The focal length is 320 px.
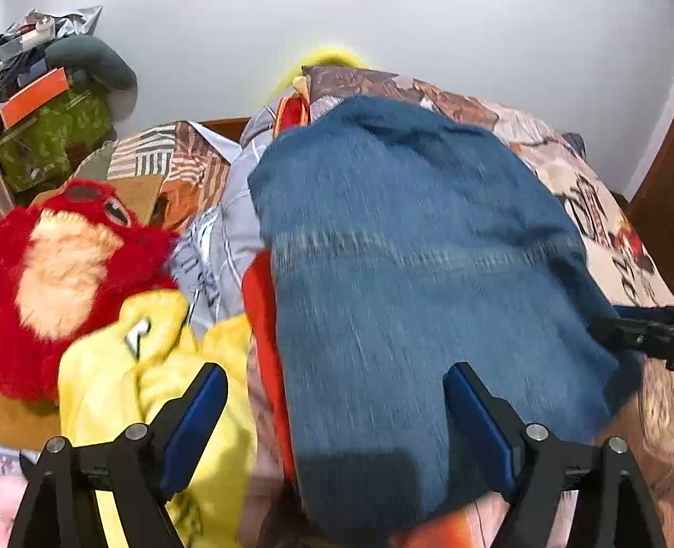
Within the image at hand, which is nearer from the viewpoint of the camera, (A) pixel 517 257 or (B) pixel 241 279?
(A) pixel 517 257

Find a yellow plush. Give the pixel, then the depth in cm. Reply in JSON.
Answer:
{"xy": [151, 394], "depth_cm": 18.4}

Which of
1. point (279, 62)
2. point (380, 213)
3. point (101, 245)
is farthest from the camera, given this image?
point (279, 62)

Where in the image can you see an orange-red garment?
[264, 332]

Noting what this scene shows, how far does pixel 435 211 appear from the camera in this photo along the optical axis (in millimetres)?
174

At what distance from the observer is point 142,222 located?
0.439 metres

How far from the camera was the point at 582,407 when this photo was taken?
0.117 meters

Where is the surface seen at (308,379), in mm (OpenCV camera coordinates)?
(-10, 38, 110)

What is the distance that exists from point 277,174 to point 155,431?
0.156 meters

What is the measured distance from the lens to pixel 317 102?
0.387m

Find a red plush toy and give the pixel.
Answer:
[63, 281]

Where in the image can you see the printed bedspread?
(609, 219)

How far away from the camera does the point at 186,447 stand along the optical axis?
6.8cm

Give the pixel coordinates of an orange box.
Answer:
(32,98)

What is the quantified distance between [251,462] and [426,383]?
5.57 inches

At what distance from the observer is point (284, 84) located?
1.105m

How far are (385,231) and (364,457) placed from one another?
0.102 m

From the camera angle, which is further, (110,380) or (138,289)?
(138,289)

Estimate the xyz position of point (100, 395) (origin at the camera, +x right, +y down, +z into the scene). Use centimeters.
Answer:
(-18.2, 9.2, 18.0)

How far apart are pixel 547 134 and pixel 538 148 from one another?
0.093 m

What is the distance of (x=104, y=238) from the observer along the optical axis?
0.916 ft

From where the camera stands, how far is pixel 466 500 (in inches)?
3.64
